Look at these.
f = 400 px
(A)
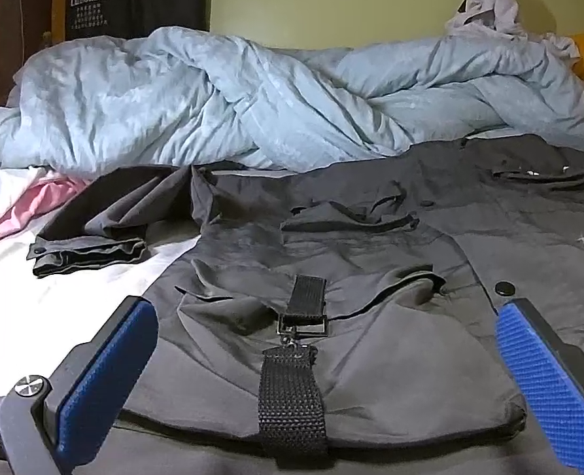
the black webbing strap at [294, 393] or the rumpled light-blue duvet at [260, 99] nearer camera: the black webbing strap
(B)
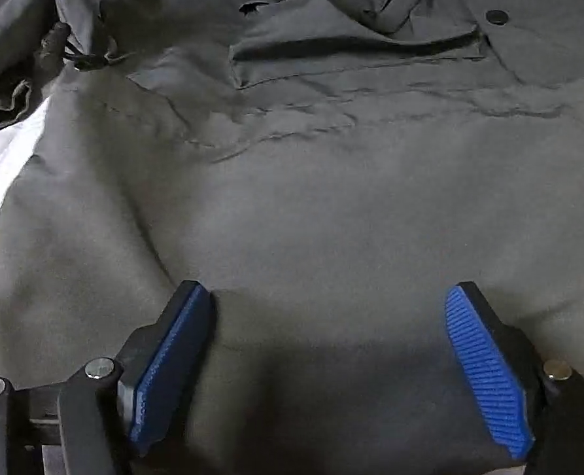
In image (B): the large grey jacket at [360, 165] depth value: 14.2 cm
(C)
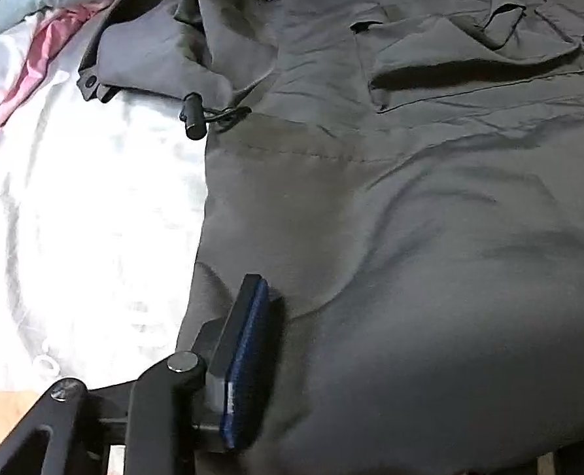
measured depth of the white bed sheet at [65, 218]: 23.2 cm
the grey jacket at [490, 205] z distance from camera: 12.8 cm
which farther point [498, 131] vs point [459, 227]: point [498, 131]
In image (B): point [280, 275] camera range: 11.7 cm
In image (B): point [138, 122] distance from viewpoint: 14.7 cm
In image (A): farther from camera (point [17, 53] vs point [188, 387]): point [17, 53]
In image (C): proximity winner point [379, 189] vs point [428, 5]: point [379, 189]
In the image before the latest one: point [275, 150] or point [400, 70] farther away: point [400, 70]
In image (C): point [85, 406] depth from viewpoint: 7.4 cm
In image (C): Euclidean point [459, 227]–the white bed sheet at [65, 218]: 23.0 cm
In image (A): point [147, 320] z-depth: 11.0 cm
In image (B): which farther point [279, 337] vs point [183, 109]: point [183, 109]
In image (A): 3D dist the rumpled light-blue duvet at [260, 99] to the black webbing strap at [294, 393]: 67.3 cm
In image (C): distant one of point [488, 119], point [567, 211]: point [488, 119]
